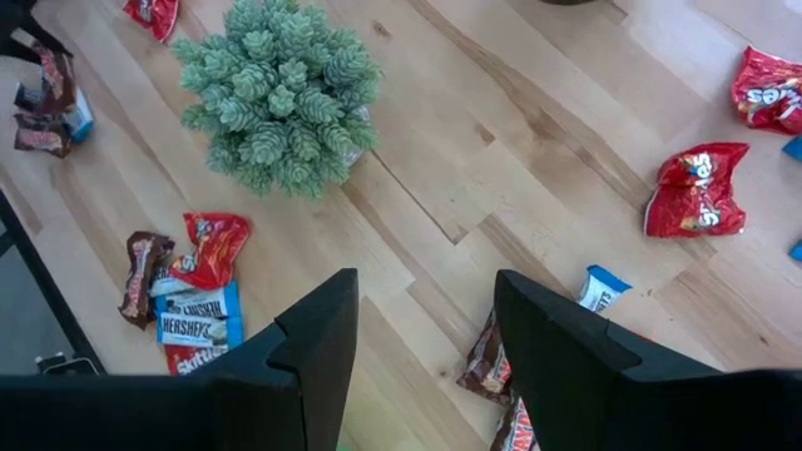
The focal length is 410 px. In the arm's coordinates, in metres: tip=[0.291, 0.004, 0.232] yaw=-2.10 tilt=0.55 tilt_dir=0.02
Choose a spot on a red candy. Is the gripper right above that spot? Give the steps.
Red candy: at (767, 89)
Spot straight below the gripper: (501, 274)
Gap right in the picture ≈ 0.189 m
Gap up in the picture ≈ 0.130 m
Picture right, in the arm's axes = (cos(yaw), sin(yaw)) = (cos(-2.10), sin(-2.10)) = (-0.505, -0.863)
Picture up, in the arm's axes = (-sin(yaw), cos(yaw)) = (0.863, -0.505)
Move = gap right × picture right + gap up × picture up = 0.189 × (-0.505, -0.863) + 0.130 × (0.863, -0.505) = (0.017, -0.229) m
Target = tip + move = (0.291, 0.004) + (0.017, -0.229) = (0.308, -0.225) m
Length of the move = √(0.017² + (-0.229)²) = 0.230 m
Lined up (within 0.02 m)? 0.230 ≥ 0.02, so no
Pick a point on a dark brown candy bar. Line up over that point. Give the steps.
Dark brown candy bar: at (148, 246)
Spot straight below the gripper: (501, 274)
Gap right in the picture ≈ -0.335 m
Gap up in the picture ≈ 0.026 m
Picture right, in the arm's axes = (cos(yaw), sin(yaw)) = (cos(-2.10), sin(-2.10)) = (-0.505, -0.863)
Picture up, in the arm's axes = (-sin(yaw), cos(yaw)) = (0.863, -0.505)
Move = gap right × picture right + gap up × picture up = -0.335 × (-0.505, -0.863) + 0.026 × (0.863, -0.505) = (0.192, 0.276) m
Target = tip + move = (0.291, 0.004) + (0.192, 0.276) = (0.483, 0.280) m
Length of the move = √(0.192² + 0.276²) = 0.336 m
Lined up already (within 0.02 m)? 0.336 ≥ 0.02, so no
